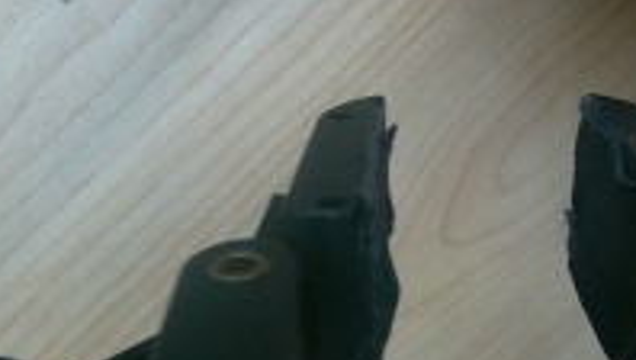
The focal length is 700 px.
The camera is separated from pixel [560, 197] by 188 mm.
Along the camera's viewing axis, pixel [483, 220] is 191 mm out.
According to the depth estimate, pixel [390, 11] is 192 mm from the camera.
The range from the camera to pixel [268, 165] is 199 mm.
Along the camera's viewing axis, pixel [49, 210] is 209 mm out.
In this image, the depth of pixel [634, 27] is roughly 183 mm.
